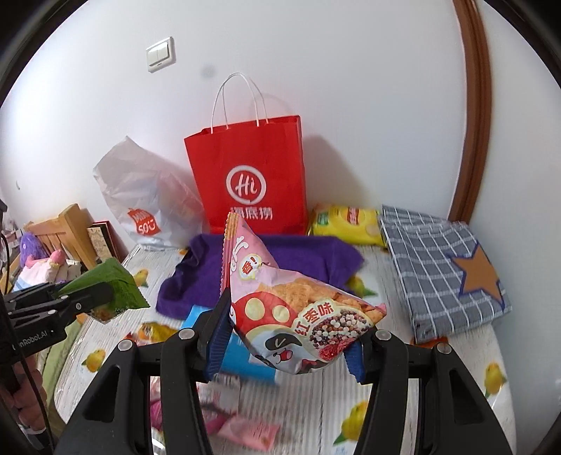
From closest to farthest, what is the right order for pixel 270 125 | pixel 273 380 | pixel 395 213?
pixel 273 380 → pixel 270 125 → pixel 395 213

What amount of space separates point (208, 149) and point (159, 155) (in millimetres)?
258

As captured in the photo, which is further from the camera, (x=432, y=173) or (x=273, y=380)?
(x=432, y=173)

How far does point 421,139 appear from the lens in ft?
1.378

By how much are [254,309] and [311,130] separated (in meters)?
0.466

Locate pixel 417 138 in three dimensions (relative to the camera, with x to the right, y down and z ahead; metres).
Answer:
(0.327, -0.248, 0.419)

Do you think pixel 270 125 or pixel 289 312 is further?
pixel 270 125

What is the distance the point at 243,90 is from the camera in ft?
1.321

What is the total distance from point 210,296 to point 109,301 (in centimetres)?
26.5

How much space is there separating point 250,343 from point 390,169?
532mm

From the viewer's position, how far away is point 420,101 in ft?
1.190

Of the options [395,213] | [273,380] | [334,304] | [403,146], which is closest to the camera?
[334,304]

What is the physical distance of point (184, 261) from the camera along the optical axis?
1.408 ft

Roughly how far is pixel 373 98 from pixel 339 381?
0.553 meters

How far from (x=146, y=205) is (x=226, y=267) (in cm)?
41.6

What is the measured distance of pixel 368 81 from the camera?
1.185 ft

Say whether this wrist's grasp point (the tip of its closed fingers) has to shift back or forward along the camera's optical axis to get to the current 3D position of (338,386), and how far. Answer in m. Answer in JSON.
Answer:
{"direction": "forward", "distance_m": 0.114}

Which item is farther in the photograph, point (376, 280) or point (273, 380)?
point (376, 280)

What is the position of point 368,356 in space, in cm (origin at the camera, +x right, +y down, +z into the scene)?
(3.1, 4.4, 6.8)

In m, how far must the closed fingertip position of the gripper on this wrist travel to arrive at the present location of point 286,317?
0.048

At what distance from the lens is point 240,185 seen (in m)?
0.417

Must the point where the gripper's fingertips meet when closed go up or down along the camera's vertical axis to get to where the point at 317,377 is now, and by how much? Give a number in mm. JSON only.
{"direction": "down", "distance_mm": 163}

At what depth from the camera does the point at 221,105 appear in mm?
426

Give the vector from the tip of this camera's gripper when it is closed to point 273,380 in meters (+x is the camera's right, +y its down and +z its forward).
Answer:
(-0.015, 0.136, 0.092)

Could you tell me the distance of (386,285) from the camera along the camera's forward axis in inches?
14.81

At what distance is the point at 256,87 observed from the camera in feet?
1.304

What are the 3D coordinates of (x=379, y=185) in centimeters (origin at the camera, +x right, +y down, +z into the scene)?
(24.2, -13.7, 50.9)
